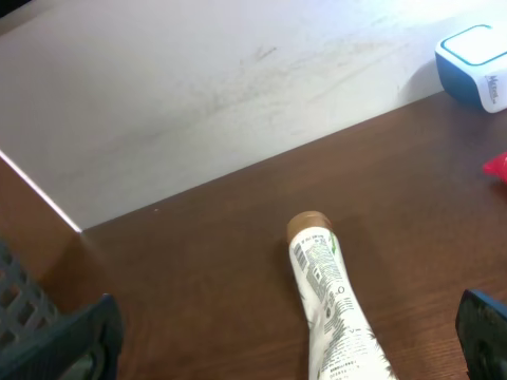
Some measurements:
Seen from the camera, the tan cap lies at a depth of 33.3 centimeters.
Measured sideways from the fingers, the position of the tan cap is 1.5 centimeters right.
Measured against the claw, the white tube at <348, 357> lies right.
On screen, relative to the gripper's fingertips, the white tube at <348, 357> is lower.
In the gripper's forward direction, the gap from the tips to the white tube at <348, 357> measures 7.6 centimeters.
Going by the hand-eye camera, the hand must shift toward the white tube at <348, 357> down.
